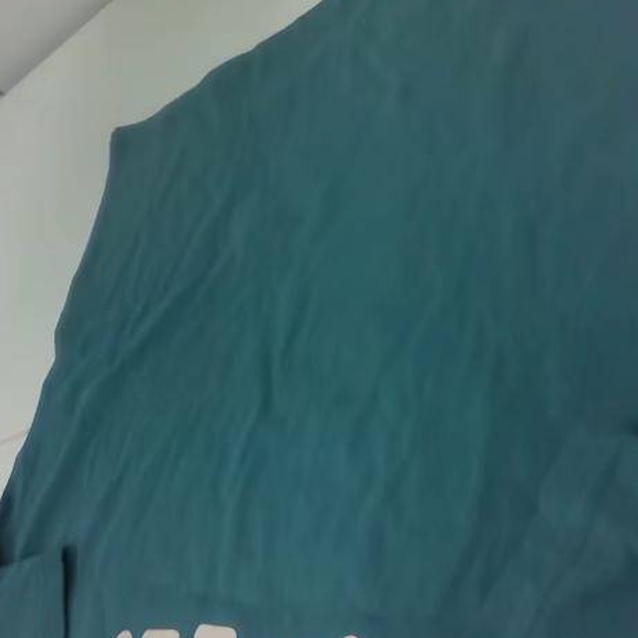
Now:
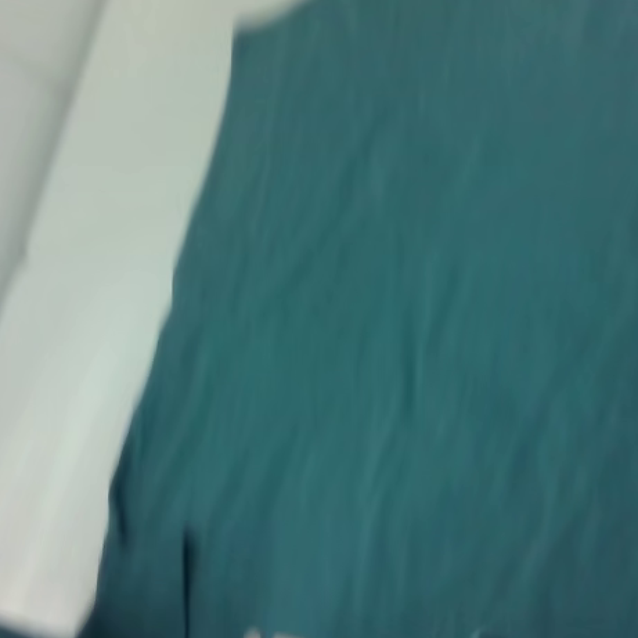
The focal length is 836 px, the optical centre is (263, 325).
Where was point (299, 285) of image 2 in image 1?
[119, 541]
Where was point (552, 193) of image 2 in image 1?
[351, 442]
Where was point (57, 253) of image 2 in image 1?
out of view
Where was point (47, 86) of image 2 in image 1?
out of view
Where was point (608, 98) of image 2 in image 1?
[392, 349]
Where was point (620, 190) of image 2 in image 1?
[410, 440]
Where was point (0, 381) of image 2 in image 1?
out of view
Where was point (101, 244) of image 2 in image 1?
out of view
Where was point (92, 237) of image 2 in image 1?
out of view
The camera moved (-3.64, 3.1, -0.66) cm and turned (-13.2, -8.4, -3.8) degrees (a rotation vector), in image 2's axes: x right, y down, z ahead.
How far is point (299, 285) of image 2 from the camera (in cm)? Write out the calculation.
In image 1: (119, 541)
Lens distortion: small
With the camera's turn undone = (119, 541) rotated by (13.2, 8.4, 3.8) degrees = (239, 336)
Disparity in x = 239 − 299 = -60 px
Pixels from centre = 239 − 263 = -24 px
Depth = (focal length × move right − pixels from centre × move ahead) / disparity = (836 × (-3.64) − (-24) × (-0.66)) / (-60) = (-3043.04 − 15.84) / (-60) = -3058.88 / (-60) = 51.0 cm
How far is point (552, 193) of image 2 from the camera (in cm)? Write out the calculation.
In image 1: (351, 442)
Lens distortion: small
With the camera's turn undone = (351, 442) rotated by (13.2, 8.4, 3.8) degrees = (476, 259)
Disparity in x = 476 − 552 = -76 px
Pixels from centre = 476 − 263 = 213 px
Depth = (focal length × move right − pixels from centre × move ahead) / disparity = (836 × (-3.64) − 213 × (-0.66)) / (-76) = (-3043.04 − (-140.58)) / (-76) = -2902.46 / (-76) = 38.2 cm
